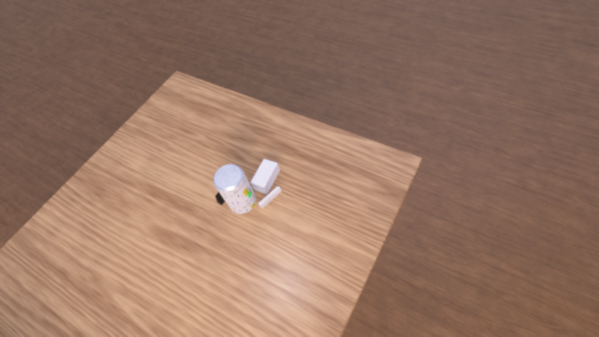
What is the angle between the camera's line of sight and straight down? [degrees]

33 degrees

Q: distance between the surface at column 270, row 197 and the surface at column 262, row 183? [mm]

37 mm

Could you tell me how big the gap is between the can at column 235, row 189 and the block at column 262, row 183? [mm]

7 mm

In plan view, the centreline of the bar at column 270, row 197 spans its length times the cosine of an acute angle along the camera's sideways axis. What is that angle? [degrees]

44 degrees

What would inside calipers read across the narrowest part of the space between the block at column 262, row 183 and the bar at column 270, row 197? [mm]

11 mm

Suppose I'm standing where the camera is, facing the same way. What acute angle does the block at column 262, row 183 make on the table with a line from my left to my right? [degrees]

66 degrees

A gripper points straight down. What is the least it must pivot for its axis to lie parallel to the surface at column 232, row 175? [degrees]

90 degrees

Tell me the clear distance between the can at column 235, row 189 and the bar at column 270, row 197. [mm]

12 mm

